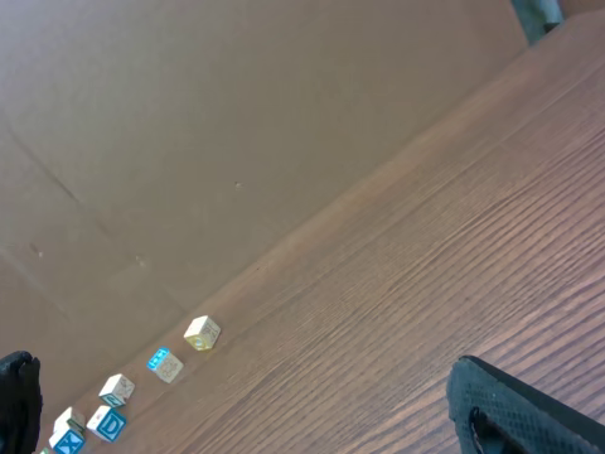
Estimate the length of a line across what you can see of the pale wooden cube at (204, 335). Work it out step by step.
Real size ≈ 4.0 cm
Edge pixels: (191, 322), (213, 345)
Apparent size = √((213 - 191)² + (345 - 322)²) = 32 px
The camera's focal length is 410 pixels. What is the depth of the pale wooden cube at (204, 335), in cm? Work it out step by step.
Distance = focal length × real size / apparent size = 410 × 4.0 / 32 = 51.2 cm
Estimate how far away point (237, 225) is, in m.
0.629
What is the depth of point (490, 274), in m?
0.326
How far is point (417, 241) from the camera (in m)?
0.418
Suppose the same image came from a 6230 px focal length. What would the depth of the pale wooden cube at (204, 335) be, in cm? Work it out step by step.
Distance = focal length × real size / apparent size = 6230 × 4.0 / 32 = 778.8 cm
